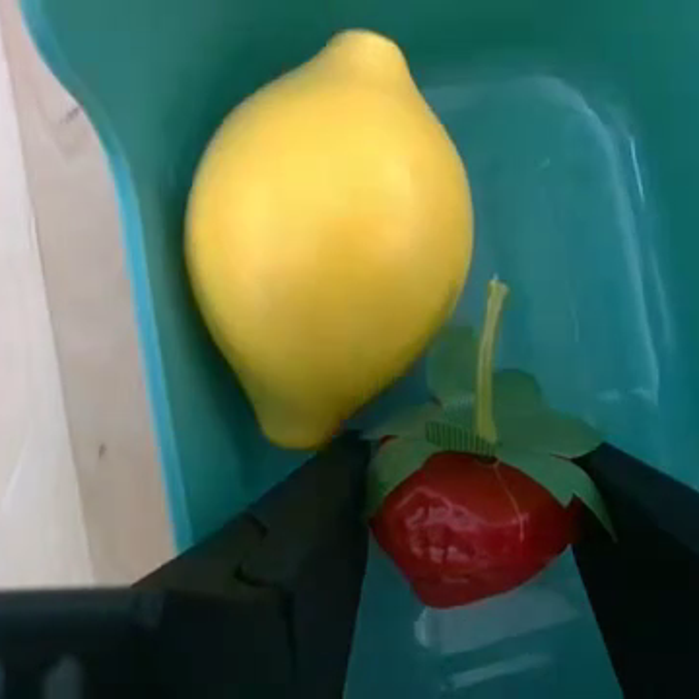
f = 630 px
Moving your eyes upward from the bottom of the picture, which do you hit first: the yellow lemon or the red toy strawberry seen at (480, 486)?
the red toy strawberry
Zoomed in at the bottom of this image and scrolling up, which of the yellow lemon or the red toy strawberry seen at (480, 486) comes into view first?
the red toy strawberry
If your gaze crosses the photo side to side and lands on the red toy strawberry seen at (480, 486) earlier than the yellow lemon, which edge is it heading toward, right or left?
left
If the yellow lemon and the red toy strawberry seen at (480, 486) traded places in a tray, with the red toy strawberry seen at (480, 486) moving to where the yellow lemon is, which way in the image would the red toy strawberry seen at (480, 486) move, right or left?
left
